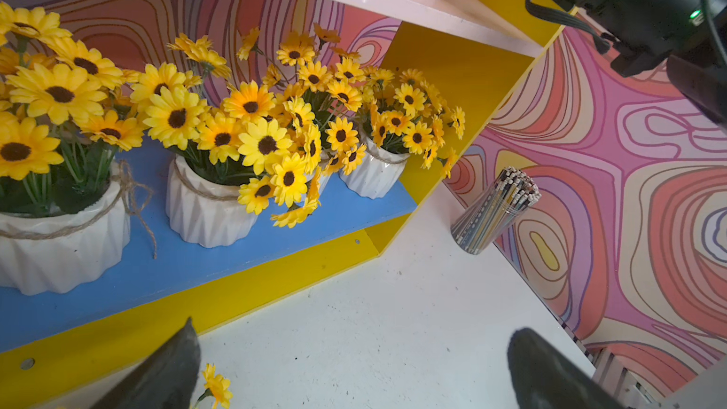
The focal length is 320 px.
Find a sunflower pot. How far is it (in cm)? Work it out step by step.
Position in the image: (210, 221)
Edge pixels: (167, 190), (248, 233)
Apparent span = √((248 - 167)² + (233 - 190)²) = 92 px
True span ≈ 8.3 cm
Distance from the camera = focal length × true span / apparent span = 320 × 8.3 / 92 = 28.9 cm
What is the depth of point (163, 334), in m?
0.362
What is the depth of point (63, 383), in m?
0.302
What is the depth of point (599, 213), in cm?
66.3
